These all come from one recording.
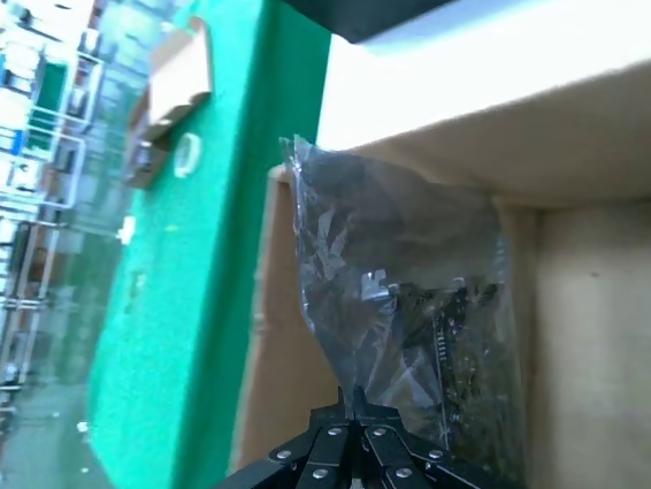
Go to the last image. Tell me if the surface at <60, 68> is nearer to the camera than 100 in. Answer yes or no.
no

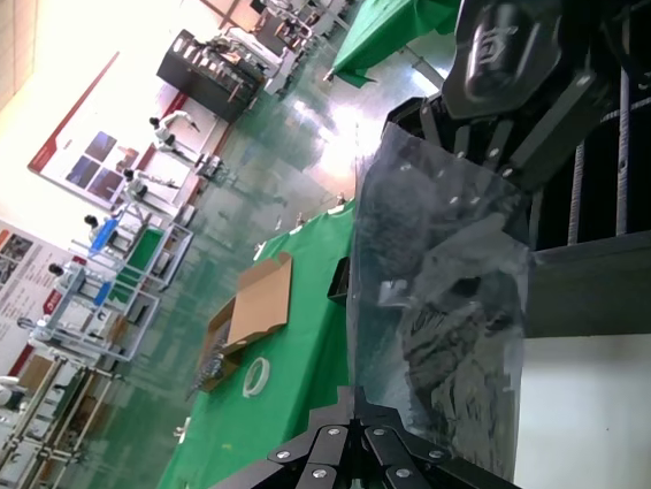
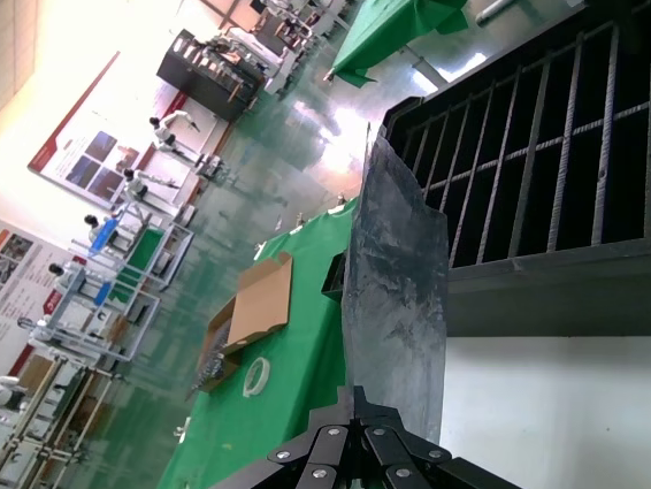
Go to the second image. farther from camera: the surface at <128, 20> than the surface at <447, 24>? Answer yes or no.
yes

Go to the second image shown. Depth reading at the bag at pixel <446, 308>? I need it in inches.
The bag at pixel <446, 308> sits about 7.9 in away.

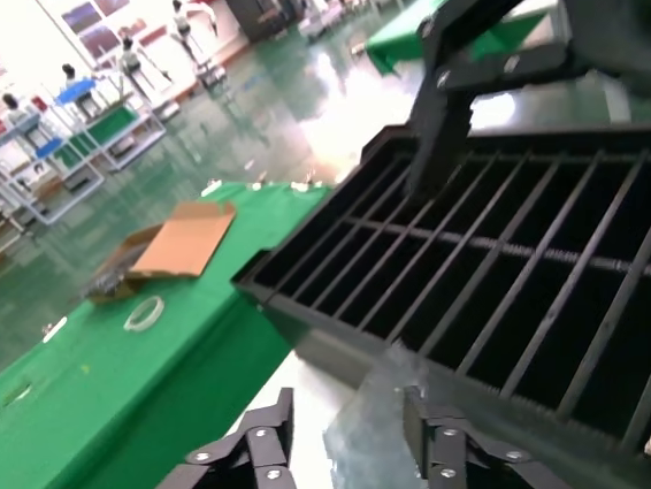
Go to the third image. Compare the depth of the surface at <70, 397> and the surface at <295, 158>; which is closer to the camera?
The surface at <295, 158> is closest.

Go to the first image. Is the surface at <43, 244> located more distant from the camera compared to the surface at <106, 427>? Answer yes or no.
yes

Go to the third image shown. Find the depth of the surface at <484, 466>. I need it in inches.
18.9 in.

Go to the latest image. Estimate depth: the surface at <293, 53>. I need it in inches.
It's about 241.4 in away.

